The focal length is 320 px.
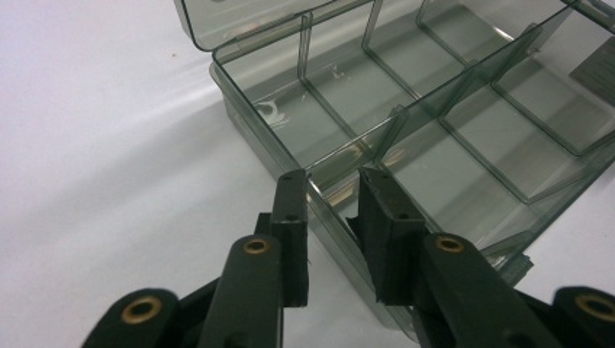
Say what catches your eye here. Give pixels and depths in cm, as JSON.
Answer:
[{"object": "divider", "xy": [395, 123], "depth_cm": 13.7}]

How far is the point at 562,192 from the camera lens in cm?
13.3

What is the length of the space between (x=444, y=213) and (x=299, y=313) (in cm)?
8.3

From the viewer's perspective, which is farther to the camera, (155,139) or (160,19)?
(160,19)

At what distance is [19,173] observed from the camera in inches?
5.65

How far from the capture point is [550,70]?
0.663ft

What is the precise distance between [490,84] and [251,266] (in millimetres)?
193

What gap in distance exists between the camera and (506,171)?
167 millimetres

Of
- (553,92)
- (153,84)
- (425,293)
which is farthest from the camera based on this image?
(553,92)

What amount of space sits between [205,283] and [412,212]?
9.6 centimetres

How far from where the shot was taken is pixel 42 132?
0.154 meters

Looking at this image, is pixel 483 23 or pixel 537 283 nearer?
pixel 537 283

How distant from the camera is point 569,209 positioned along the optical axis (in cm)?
16.2

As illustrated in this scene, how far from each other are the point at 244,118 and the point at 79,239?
0.290ft

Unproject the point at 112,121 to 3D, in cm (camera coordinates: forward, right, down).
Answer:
(16.0, -10.0, -2.7)

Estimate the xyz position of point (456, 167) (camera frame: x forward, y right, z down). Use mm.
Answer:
(165, 78, -3)

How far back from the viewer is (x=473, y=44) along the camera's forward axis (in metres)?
0.210

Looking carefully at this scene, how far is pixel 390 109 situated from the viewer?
179 mm
